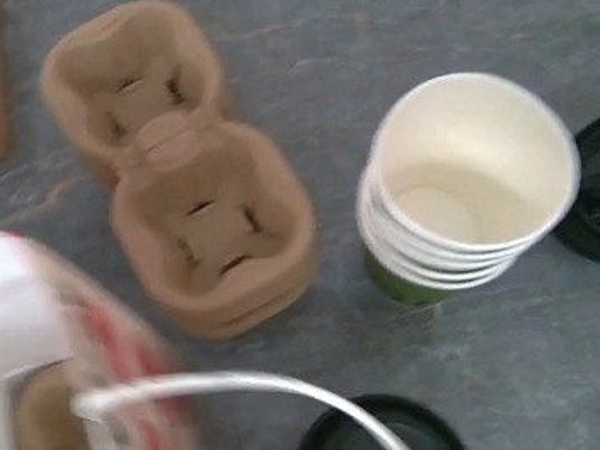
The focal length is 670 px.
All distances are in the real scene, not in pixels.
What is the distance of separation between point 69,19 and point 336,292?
1.062 feet

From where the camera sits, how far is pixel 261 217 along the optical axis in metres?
0.41

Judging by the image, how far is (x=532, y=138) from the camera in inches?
12.76

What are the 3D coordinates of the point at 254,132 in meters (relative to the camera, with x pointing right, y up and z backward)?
(-0.027, 0.054, -0.394)

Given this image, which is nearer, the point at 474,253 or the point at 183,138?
the point at 474,253

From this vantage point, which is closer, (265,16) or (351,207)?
(351,207)

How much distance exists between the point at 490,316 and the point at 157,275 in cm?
23.2

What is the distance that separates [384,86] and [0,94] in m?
0.30

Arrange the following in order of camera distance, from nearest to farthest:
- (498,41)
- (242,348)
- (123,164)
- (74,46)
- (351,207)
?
1. (123,164)
2. (74,46)
3. (242,348)
4. (351,207)
5. (498,41)

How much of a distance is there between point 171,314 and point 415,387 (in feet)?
0.58

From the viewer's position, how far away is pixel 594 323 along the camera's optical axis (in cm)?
46.6

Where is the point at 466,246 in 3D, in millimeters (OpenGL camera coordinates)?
(72, -10, -304)

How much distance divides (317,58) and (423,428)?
31.3 centimetres

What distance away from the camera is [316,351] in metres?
0.46

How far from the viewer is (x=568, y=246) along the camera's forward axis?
46.4 cm

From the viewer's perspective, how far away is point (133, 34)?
17.16 inches

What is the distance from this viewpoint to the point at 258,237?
0.41 metres

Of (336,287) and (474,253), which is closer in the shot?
(474,253)

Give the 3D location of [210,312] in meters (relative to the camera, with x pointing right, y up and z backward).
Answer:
(-0.049, -0.048, -0.361)

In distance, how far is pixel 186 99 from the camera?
0.44 meters

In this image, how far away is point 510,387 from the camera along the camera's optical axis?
0.45m

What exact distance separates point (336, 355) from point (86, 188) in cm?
22.6

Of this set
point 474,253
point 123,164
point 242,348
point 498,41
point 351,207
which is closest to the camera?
point 474,253
